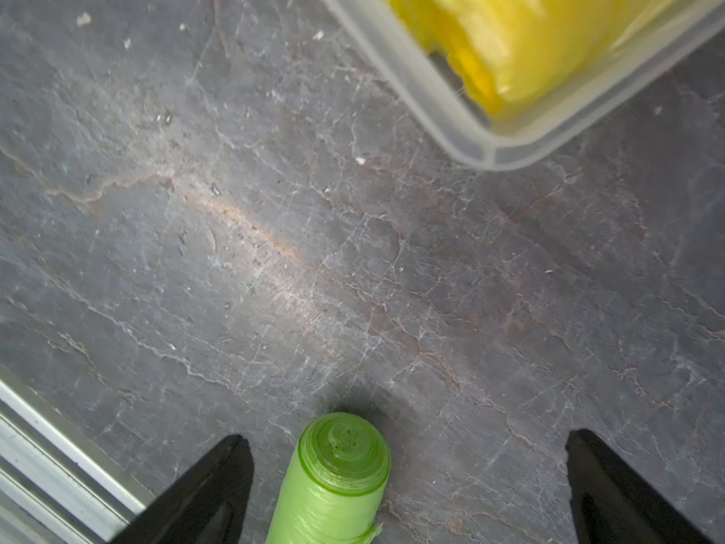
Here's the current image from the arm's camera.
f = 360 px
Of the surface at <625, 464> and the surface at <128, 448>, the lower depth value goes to the surface at <625, 464>.
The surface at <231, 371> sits 8 in from the camera.
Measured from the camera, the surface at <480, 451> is 8 in away.
